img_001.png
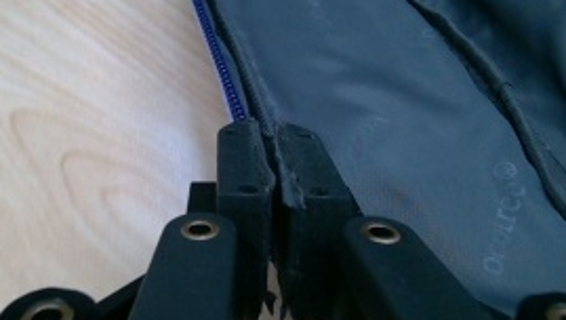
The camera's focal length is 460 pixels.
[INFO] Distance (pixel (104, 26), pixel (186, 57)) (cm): 4
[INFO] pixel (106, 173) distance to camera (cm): 15
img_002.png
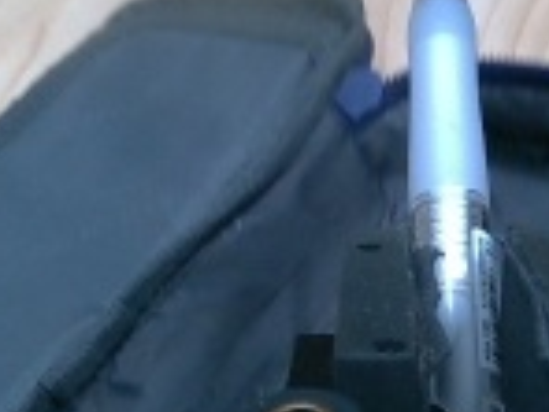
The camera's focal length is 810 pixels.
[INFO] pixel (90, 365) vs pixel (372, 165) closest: pixel (90, 365)
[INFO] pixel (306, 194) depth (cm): 19
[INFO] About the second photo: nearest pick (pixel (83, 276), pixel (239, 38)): pixel (83, 276)
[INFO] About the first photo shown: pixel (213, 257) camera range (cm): 7
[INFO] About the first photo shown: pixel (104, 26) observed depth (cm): 19
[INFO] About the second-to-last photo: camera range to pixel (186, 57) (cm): 19
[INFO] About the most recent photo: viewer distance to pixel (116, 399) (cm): 16
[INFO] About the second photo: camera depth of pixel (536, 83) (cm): 19
